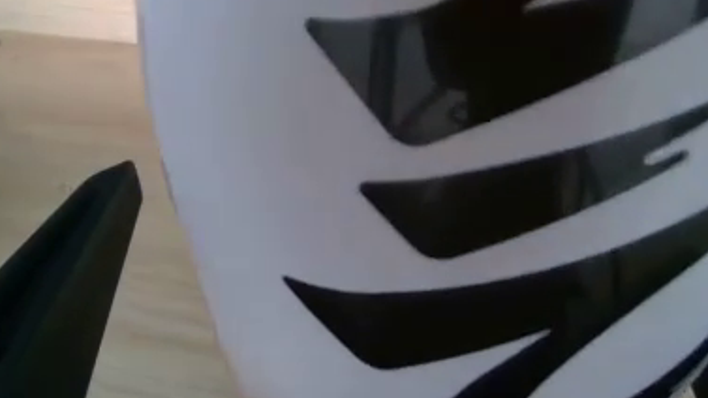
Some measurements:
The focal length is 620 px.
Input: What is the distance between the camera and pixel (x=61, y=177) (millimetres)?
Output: The depth is 320 millimetres.
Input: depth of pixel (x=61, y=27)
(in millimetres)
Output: The depth is 454 millimetres.
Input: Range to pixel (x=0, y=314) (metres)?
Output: 0.081 metres or so.
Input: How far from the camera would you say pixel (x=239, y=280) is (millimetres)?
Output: That's 68 millimetres.
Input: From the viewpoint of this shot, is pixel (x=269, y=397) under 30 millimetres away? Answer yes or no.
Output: no
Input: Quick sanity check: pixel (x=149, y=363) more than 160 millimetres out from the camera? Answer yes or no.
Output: yes
